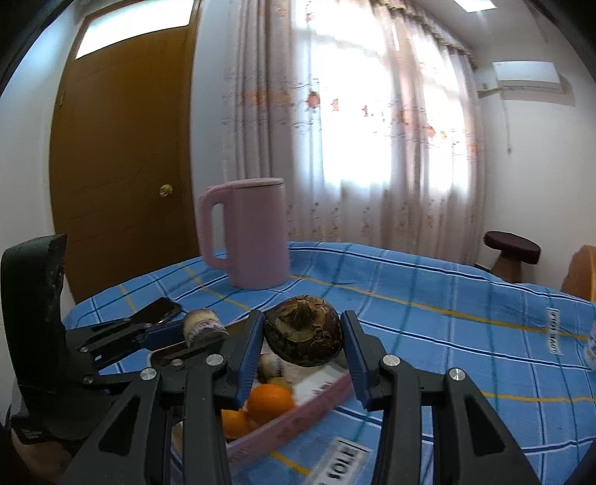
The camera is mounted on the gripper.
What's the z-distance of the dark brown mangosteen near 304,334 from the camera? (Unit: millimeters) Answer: 104 millimeters
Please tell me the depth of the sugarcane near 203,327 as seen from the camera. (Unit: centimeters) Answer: 14.8 centimeters
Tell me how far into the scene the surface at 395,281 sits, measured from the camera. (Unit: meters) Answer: 0.404 meters
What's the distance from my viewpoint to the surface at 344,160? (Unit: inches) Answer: 45.5 inches
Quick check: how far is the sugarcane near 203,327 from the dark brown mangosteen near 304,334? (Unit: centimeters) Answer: 8.4 centimeters
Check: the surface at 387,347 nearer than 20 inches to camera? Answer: yes
